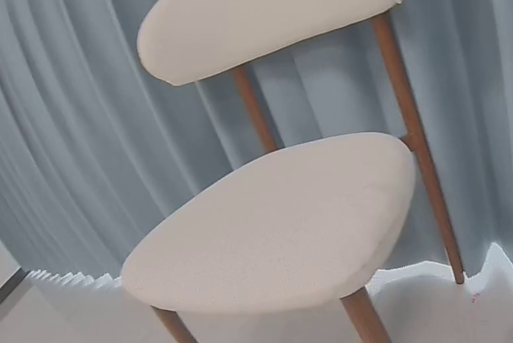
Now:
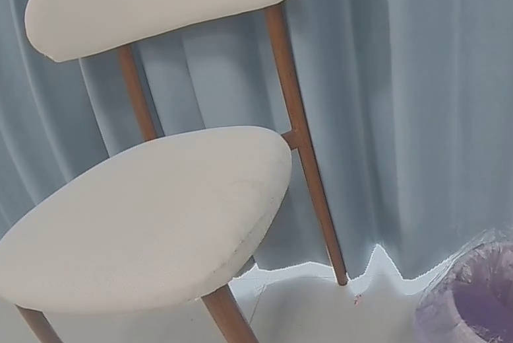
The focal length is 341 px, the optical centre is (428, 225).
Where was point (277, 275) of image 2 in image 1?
[395, 275]
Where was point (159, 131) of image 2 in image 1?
[280, 142]
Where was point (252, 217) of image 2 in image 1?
[385, 220]
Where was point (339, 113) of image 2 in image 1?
[452, 113]
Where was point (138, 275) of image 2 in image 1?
[278, 278]
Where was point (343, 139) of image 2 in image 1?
[458, 139]
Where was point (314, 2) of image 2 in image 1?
[418, 5]
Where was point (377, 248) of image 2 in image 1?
[493, 246]
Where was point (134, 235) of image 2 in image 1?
[270, 241]
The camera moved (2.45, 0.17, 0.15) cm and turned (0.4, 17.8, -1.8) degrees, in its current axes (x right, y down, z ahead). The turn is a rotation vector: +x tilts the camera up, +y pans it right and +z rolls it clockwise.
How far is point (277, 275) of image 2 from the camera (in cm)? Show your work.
Match in image 1: (395, 275)
Lens distortion: too large to triangulate
Depth by eye ≈ 82.7 cm
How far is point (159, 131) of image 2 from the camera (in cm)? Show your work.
Match in image 1: (280, 142)
Lens distortion: too large to triangulate
Depth by eye ≈ 55.5 cm
